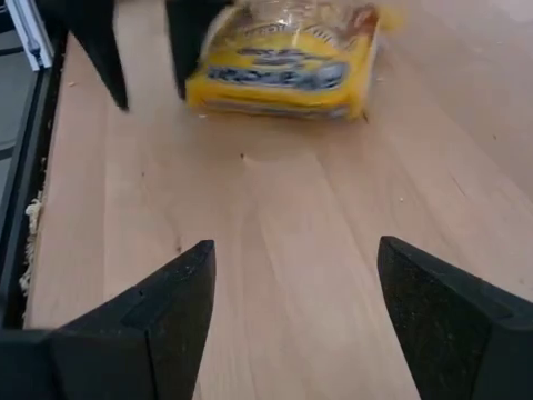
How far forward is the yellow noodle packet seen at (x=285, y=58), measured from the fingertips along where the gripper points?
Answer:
7.2in
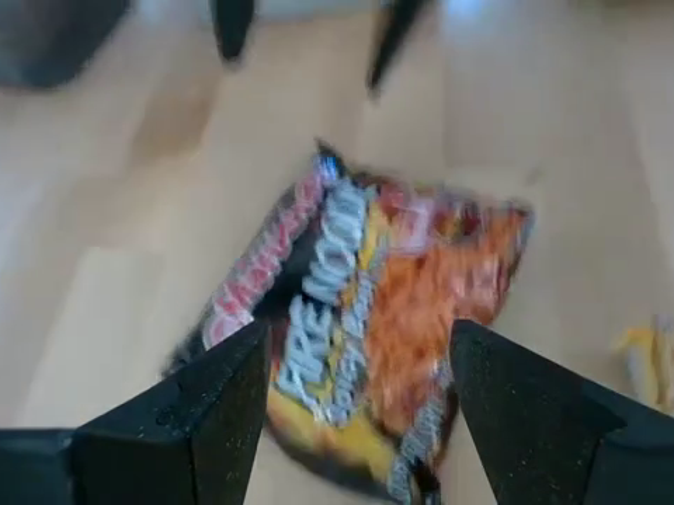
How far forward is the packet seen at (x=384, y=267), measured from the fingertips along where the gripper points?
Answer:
2.9in
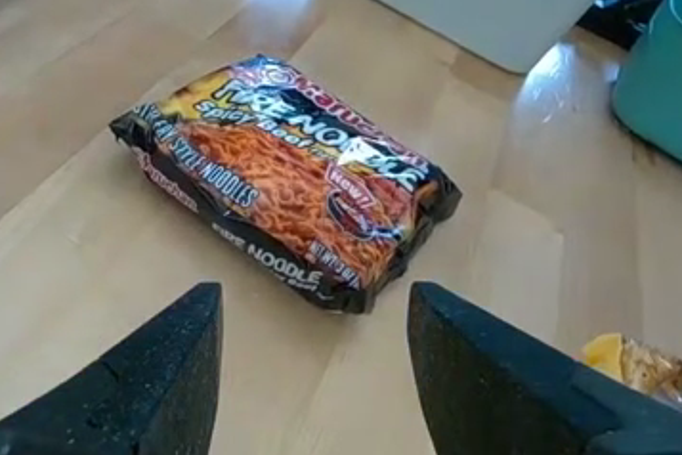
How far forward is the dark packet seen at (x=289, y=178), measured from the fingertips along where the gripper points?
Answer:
6.1in
